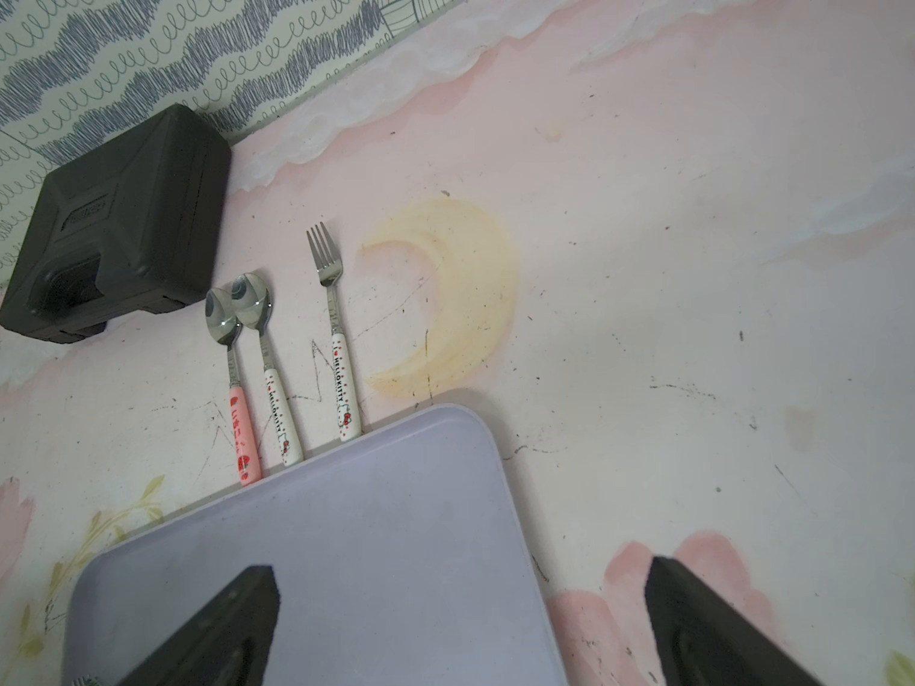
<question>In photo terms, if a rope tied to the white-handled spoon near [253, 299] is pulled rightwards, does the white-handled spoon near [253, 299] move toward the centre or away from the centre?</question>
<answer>Toward the centre</answer>
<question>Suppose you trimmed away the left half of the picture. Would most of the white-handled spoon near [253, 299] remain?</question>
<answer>No</answer>
